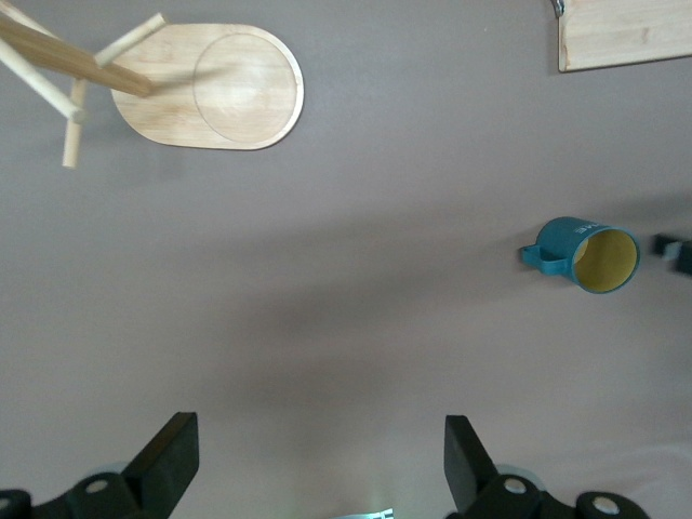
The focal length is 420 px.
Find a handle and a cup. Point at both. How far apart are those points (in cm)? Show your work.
Handle: pixel (551, 267), depth ≈ 50.2 cm
Cup: pixel (595, 254), depth ≈ 54.0 cm
Offset across the image ≈ 7.7 cm
Depth offset = 54.0 - 50.2 = 3.8 cm
Distance = sqrt(offset across the image^2 + depth offset^2) = sqrt(7.7^2 + 3.8^2) = 8.6 cm
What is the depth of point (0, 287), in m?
0.529
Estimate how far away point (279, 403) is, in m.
0.603
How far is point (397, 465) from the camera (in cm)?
64.6
